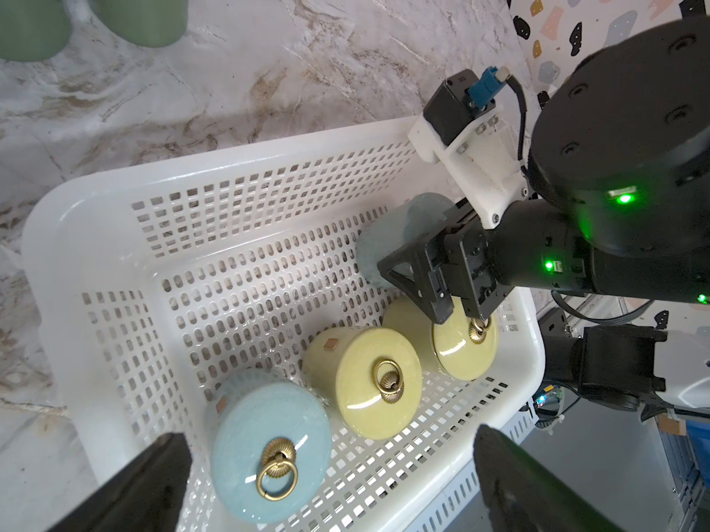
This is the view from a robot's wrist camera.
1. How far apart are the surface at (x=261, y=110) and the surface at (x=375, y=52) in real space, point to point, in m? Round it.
That's roughly 0.18 m.
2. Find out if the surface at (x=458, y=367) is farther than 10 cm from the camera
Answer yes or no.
Yes
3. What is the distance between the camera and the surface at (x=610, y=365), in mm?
About 363 mm.
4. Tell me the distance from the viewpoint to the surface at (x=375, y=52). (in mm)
Depth: 395 mm.
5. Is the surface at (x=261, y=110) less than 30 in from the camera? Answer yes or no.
Yes
